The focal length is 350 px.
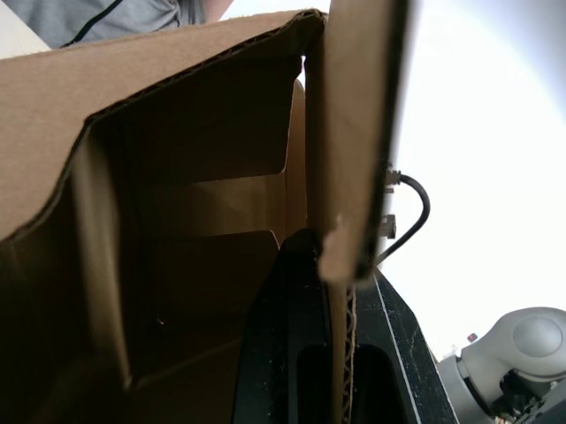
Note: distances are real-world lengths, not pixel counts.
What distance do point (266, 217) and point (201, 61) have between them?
0.358 ft

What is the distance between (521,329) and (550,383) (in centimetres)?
4.3

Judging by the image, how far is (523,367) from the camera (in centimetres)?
27.6

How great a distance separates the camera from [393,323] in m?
0.064

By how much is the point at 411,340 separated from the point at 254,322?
0.028 m

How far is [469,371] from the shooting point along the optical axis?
0.305 meters

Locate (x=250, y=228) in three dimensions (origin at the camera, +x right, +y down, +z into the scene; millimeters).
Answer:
(-15, 8, 161)

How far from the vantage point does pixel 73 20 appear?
0.660 meters

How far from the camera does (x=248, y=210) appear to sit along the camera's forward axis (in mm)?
157

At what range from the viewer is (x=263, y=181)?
15.5cm

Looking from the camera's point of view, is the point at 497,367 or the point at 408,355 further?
the point at 497,367

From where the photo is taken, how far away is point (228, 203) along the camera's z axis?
0.154m

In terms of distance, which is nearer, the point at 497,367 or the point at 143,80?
the point at 143,80

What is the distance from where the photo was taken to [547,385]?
271 millimetres

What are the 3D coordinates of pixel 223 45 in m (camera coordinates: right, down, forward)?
(-0.009, -0.026, 0.054)

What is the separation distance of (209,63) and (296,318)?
0.152ft

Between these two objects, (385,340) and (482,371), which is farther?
(482,371)

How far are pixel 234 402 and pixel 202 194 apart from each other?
0.105 metres

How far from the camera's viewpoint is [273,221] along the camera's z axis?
0.159m

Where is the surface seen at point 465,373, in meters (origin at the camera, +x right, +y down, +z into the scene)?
(0.162, 0.145, 0.306)
